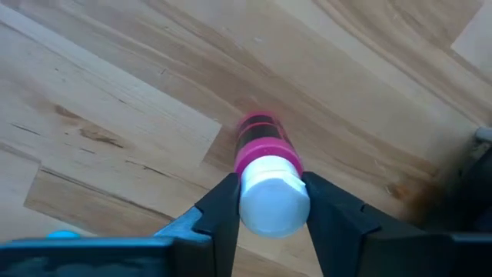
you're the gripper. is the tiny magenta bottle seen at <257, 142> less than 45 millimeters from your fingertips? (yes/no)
Yes

